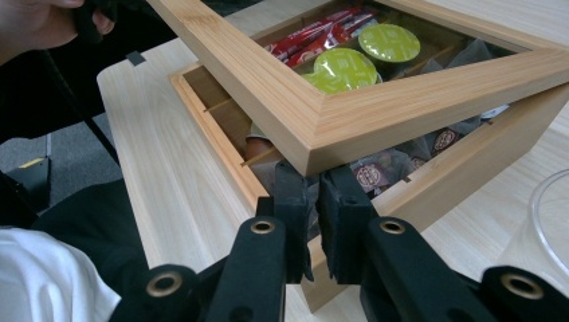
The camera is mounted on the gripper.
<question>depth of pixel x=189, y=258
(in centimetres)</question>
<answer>I'd say 23.4 cm.</answer>
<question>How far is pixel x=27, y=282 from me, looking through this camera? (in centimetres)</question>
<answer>Somewhere near 23.4 cm.</answer>
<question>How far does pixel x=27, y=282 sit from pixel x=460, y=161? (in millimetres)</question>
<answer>Roughly 330 mm in a straight line.</answer>
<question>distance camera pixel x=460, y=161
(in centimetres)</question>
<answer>I'd estimate 16.3 cm.</answer>
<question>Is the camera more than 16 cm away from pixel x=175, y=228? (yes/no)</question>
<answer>yes</answer>
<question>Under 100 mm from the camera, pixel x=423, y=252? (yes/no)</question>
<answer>yes</answer>
